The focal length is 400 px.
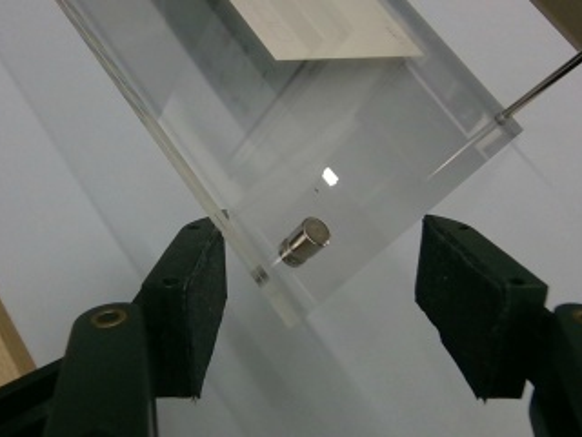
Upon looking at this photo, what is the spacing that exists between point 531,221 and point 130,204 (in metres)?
0.207

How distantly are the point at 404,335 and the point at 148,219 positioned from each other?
0.109m

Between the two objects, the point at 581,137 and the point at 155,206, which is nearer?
the point at 155,206

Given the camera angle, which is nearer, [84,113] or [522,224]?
[84,113]

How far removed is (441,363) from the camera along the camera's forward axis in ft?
0.529

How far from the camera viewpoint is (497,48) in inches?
12.20

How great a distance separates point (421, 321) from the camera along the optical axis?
16.7 cm

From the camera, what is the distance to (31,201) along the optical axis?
0.409 ft

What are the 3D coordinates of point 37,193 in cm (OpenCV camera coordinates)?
(-8.2, -0.8, 12.6)

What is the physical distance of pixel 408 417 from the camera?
0.146 metres

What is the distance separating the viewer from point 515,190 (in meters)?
0.227

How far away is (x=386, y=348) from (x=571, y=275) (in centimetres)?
12.9

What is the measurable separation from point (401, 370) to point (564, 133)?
9.56 inches

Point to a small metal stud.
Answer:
(304, 243)

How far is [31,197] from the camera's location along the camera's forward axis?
125 mm

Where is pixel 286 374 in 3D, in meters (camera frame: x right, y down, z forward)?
(-0.002, 0.054, 0.138)

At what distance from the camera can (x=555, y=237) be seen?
222 millimetres
